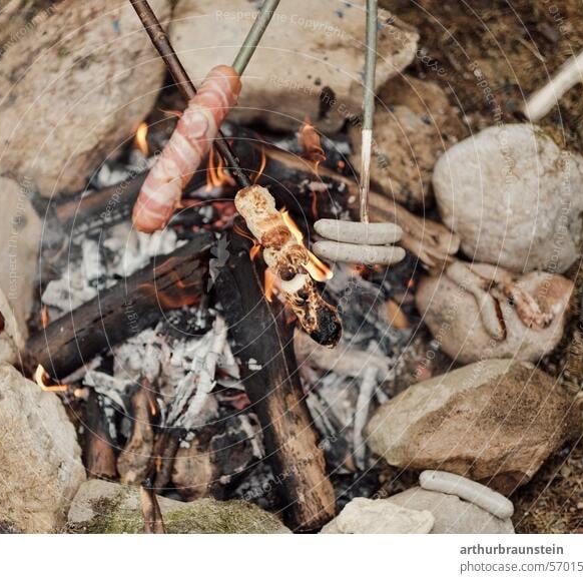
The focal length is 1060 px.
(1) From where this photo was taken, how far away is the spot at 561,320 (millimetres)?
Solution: Roughly 1055 millimetres.
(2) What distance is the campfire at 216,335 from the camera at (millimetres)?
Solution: Roughly 1070 millimetres.
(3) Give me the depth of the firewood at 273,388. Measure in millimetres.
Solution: Roughly 1048 millimetres.
